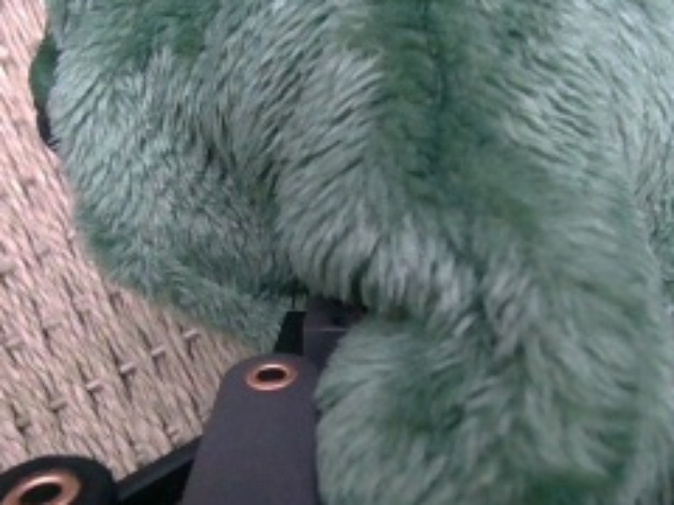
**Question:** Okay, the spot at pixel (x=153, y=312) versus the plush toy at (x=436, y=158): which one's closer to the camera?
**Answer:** The plush toy at (x=436, y=158) is nearer.

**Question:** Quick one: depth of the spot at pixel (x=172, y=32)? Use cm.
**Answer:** 9.3 cm from the camera.

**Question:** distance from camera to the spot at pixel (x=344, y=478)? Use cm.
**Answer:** Depth: 6.3 cm.

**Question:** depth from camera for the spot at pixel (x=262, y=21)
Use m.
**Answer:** I'd estimate 0.087 m.

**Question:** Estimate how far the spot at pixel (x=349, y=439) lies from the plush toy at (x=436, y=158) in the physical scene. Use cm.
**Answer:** I get 3.5 cm.

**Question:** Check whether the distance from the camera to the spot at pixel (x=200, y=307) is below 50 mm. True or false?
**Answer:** false

